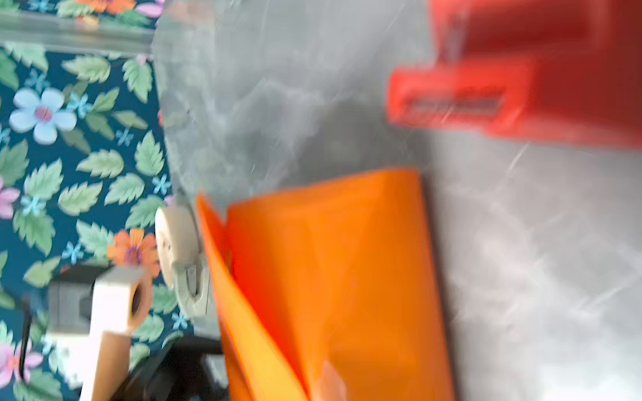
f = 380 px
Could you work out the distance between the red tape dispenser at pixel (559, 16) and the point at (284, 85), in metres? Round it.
0.24 metres
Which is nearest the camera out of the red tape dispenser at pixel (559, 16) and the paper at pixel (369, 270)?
the red tape dispenser
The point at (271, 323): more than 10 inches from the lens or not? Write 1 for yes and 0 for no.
0
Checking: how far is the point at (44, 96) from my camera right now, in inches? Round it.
28 inches
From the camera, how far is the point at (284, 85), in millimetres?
310 millimetres
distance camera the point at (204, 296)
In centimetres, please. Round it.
59 centimetres
